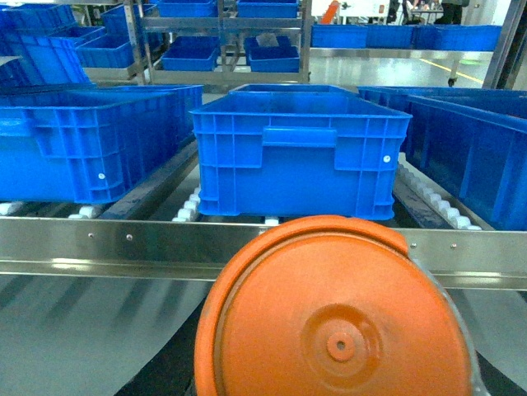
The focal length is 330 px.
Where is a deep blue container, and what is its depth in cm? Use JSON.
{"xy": [281, 153], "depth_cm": 48.0}
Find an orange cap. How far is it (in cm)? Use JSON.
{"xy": [323, 308], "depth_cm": 7.1}
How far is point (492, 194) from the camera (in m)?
0.531
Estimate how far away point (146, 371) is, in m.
0.067
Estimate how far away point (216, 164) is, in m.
0.488
